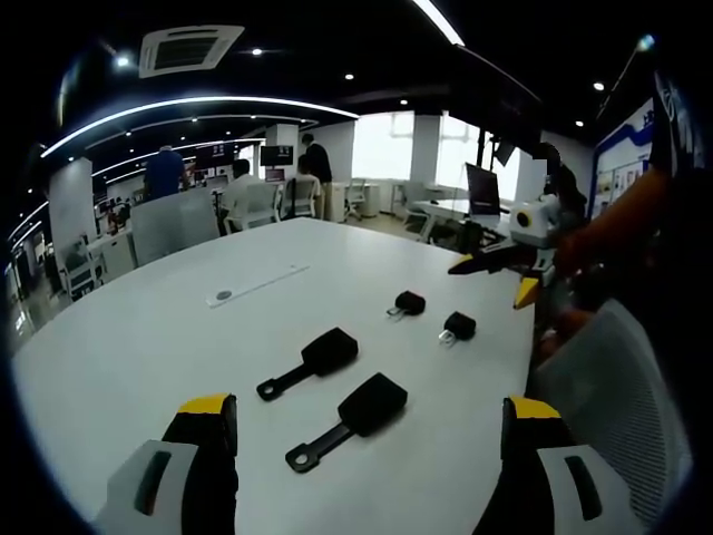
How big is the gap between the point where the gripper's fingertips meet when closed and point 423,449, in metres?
0.160

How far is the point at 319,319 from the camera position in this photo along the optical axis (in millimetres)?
413

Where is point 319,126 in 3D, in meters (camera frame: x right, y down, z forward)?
(-1.263, -4.202, 5.143)

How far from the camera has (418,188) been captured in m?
2.717

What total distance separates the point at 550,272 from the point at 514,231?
9.4 centimetres

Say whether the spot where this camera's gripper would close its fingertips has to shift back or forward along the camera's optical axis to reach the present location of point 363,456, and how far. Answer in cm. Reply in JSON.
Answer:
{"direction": "forward", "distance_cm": 8.3}

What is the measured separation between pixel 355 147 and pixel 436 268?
528.9 cm

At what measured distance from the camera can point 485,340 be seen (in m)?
0.372

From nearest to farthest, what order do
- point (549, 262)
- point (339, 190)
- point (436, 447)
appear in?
1. point (436, 447)
2. point (549, 262)
3. point (339, 190)

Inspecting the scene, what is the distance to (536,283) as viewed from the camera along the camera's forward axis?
0.806 feet

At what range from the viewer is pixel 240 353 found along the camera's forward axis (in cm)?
31.7

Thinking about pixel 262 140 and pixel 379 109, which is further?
pixel 262 140

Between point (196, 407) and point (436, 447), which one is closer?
point (196, 407)

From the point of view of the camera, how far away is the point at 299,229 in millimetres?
971

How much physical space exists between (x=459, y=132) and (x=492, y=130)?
3.809 metres

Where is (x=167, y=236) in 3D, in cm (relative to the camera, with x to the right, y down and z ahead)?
(-87.9, -21.3, 75.0)

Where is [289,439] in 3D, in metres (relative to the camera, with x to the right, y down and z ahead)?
(-0.085, 0.169, 0.208)

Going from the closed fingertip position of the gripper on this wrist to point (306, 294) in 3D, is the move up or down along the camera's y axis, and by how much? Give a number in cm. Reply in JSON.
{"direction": "up", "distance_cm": 3.8}

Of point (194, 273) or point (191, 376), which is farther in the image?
point (194, 273)

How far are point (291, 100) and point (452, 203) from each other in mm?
3841

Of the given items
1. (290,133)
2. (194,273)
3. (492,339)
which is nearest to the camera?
(492,339)

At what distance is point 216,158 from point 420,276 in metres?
3.693

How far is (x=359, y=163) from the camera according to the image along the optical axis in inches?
194.60

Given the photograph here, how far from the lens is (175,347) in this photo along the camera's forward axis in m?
0.300

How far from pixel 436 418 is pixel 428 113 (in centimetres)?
500.5

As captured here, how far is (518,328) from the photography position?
40.1 cm

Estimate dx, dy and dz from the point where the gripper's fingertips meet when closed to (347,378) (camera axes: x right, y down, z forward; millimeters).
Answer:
(-30, 66, 182)
